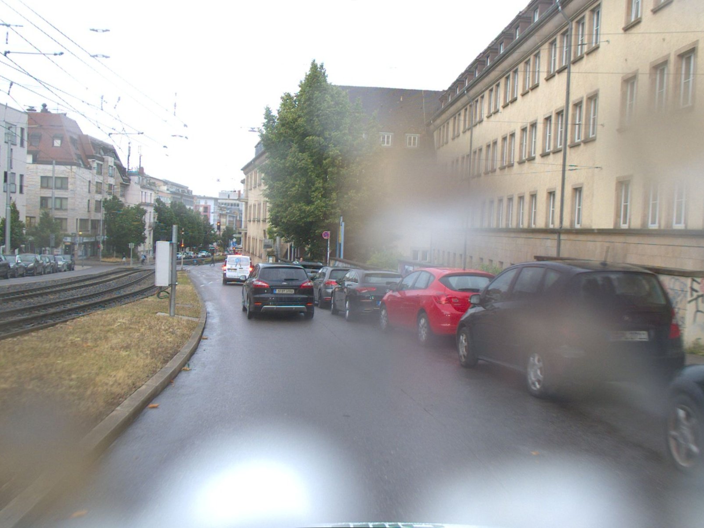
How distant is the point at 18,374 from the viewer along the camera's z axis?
26.1 feet

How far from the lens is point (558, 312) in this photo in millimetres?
8245

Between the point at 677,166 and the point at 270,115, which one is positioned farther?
the point at 270,115

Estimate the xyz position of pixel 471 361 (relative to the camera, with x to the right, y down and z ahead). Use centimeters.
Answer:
(183, 141, 1082)

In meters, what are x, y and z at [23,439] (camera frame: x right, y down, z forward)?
(-2.47, 1.26, 5.35)

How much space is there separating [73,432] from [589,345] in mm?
5443

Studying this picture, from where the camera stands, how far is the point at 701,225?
22.5m

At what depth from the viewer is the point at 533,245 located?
39.3 metres

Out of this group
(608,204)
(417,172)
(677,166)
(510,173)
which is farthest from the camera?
(417,172)

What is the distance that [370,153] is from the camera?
46.5m

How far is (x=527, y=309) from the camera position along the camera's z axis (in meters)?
8.69

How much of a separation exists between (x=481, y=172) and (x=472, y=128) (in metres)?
5.03

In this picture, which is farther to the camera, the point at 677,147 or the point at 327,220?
the point at 327,220

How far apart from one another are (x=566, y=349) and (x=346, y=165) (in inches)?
1689

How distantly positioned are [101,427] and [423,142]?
70.1 metres

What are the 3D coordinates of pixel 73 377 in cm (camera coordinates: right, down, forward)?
(-307, 120, 784)

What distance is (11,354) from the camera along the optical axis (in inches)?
366

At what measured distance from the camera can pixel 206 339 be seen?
1429 centimetres

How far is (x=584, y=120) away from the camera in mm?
32549

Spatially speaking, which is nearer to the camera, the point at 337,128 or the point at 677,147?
the point at 677,147

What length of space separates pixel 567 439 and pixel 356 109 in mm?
44658

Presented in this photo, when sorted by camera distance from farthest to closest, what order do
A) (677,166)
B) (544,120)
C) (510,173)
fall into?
1. (510,173)
2. (544,120)
3. (677,166)

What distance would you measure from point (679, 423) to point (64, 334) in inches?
380
